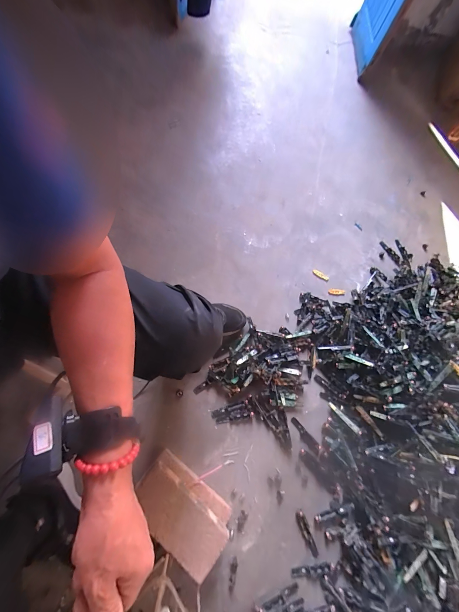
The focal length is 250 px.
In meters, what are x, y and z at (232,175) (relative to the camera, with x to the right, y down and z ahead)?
(0.011, -0.525, 1.018)

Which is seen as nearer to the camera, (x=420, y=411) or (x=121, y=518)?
(x=121, y=518)

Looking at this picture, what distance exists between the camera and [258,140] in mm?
1097

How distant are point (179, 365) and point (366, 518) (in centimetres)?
69.7

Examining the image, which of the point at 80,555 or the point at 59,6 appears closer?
the point at 80,555

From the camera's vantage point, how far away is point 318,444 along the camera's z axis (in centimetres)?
71.1

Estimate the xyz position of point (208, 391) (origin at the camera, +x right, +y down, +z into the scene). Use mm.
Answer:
(-60, 244, 724)

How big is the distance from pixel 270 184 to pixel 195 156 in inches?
13.76

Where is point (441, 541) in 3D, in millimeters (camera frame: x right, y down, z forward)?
(512, 567, 609)

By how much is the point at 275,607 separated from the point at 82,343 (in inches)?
30.39

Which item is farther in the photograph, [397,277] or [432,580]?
[397,277]

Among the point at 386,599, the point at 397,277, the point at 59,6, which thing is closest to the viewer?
the point at 386,599

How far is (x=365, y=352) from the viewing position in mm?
746

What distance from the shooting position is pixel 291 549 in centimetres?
62.9

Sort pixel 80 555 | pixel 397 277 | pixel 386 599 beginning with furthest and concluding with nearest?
pixel 397 277 > pixel 386 599 > pixel 80 555

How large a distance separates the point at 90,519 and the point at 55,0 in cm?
170.5

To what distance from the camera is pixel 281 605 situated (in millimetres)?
582

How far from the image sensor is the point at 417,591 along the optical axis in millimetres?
592

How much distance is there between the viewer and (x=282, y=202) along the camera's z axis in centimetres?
96.4

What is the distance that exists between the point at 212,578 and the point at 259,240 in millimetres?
945

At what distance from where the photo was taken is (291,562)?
0.619m

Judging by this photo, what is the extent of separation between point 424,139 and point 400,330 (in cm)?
83.6

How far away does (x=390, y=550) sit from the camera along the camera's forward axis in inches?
23.38
